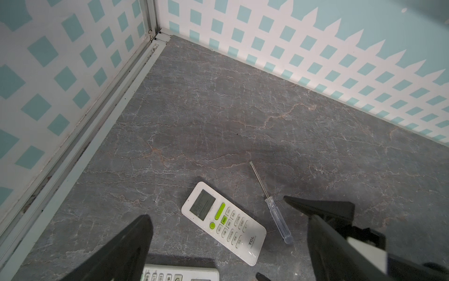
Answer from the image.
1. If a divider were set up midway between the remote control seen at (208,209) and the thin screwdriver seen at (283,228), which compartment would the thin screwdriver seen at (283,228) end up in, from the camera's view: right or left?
Right
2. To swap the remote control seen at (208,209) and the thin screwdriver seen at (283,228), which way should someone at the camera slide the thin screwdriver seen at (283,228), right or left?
Left
